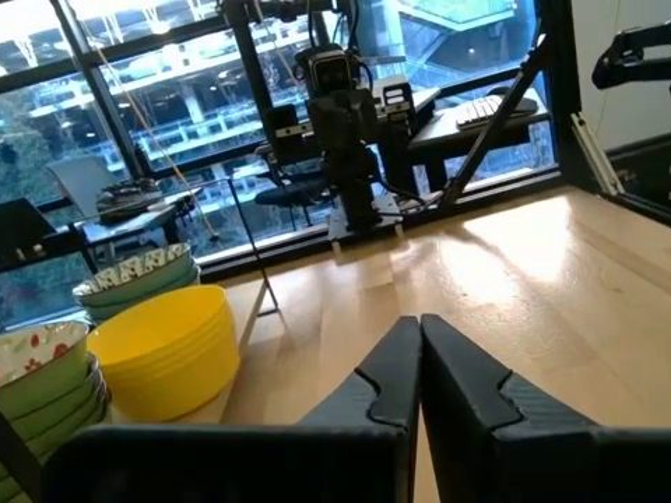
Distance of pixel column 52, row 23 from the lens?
292.2 cm

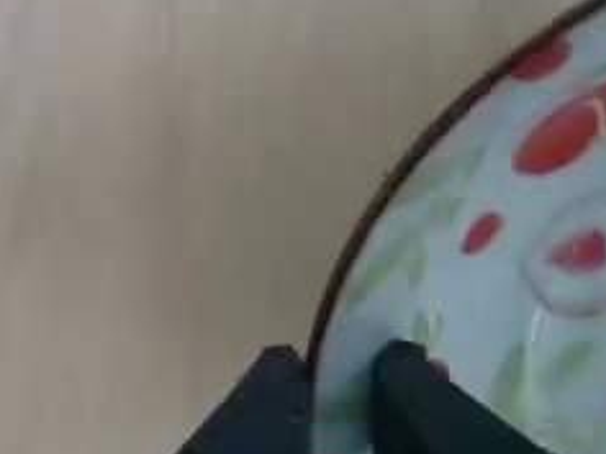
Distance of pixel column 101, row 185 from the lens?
12.3 cm

